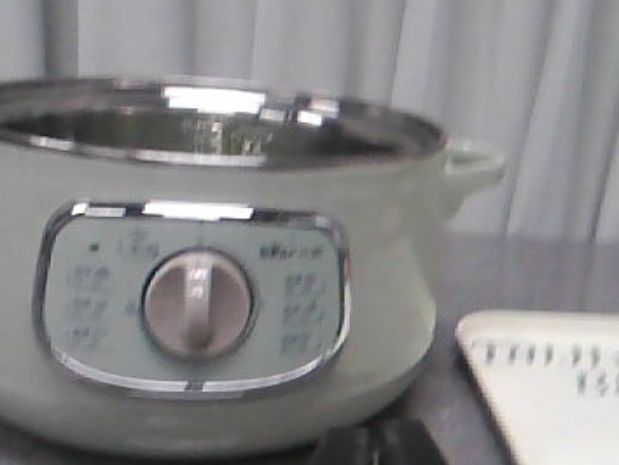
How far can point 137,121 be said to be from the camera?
0.526 m

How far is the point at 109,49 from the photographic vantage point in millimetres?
755

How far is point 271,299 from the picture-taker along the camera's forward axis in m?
0.336

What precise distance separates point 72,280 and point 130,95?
0.215m

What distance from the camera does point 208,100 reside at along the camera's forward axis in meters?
0.542

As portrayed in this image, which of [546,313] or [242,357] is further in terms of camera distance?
[546,313]

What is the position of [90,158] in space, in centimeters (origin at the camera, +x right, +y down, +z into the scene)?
(-8.1, -2.7, 32.8)

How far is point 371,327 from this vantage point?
371 mm

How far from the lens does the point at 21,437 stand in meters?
0.396

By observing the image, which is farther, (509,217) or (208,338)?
(509,217)

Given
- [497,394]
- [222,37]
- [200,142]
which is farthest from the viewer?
[222,37]

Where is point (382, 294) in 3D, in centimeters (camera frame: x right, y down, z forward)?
(3.1, 2.7, 37.2)

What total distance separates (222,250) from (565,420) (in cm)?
21.4

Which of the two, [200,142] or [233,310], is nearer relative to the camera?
[233,310]

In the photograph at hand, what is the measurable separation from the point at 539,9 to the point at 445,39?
86mm

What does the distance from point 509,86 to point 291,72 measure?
0.644 feet

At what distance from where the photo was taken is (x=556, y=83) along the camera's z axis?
0.753 meters

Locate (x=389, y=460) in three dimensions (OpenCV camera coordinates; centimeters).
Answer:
(0.9, 2.7, 10.1)

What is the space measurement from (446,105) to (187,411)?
505 millimetres

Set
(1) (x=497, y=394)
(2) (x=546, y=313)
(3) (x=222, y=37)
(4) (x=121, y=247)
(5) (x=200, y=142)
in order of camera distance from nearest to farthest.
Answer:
(4) (x=121, y=247), (1) (x=497, y=394), (5) (x=200, y=142), (2) (x=546, y=313), (3) (x=222, y=37)

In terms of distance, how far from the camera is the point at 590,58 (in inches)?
30.17

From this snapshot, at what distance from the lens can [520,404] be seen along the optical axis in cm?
44.6

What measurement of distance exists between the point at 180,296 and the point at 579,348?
0.296 meters
